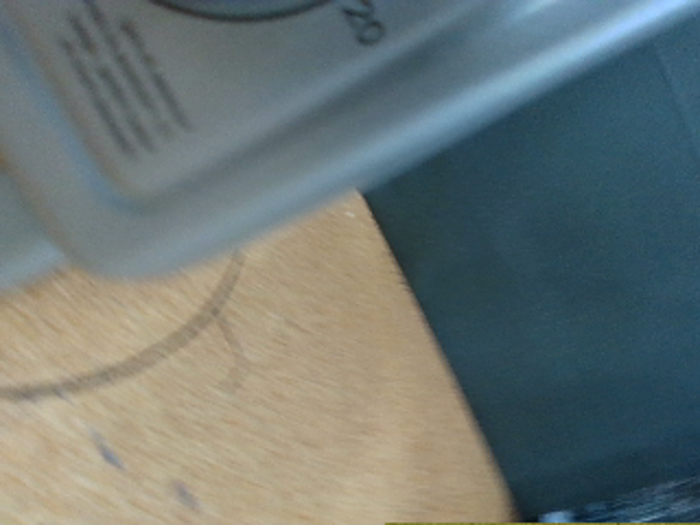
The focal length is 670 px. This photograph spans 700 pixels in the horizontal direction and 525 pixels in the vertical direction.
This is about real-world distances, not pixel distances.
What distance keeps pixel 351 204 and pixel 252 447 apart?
0.718ft

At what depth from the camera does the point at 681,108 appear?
15.09 inches

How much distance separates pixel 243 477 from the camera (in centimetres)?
21.5

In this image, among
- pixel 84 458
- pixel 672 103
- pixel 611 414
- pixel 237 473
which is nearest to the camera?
pixel 84 458

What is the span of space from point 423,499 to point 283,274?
0.143 m

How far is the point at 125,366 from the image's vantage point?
0.185 m

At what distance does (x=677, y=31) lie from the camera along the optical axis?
373 mm

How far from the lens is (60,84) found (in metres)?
0.071

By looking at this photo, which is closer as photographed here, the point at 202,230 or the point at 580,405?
the point at 202,230

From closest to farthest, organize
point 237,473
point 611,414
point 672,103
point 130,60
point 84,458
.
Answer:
point 130,60 → point 84,458 → point 237,473 → point 672,103 → point 611,414

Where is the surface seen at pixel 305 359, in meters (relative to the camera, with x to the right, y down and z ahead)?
(-0.023, 0.042, 0.282)

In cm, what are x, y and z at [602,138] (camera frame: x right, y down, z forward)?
(14.3, -7.2, 39.9)

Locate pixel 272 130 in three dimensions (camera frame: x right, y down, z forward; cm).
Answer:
(-0.9, -1.3, 6.9)

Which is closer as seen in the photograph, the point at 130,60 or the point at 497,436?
the point at 130,60

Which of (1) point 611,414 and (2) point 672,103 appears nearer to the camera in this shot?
(2) point 672,103

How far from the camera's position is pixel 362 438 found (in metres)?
0.304

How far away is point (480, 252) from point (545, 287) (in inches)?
1.89

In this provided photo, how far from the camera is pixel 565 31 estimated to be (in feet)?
0.205

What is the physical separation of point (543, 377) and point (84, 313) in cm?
35.0

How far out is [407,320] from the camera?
1.416 ft

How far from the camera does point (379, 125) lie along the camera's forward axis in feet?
0.219

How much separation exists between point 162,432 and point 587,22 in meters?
0.164
